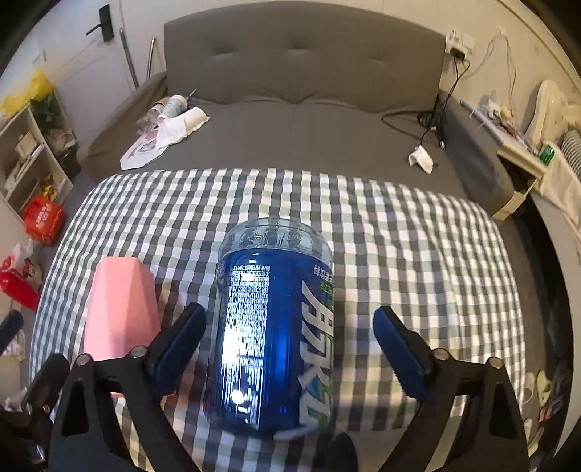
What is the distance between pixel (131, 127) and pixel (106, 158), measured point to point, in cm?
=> 17.6cm
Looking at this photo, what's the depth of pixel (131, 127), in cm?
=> 61.1cm
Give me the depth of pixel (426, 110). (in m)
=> 0.680m
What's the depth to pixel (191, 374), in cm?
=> 12.9cm
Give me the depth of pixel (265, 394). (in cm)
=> 7.4cm
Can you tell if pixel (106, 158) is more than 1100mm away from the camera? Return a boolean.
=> False
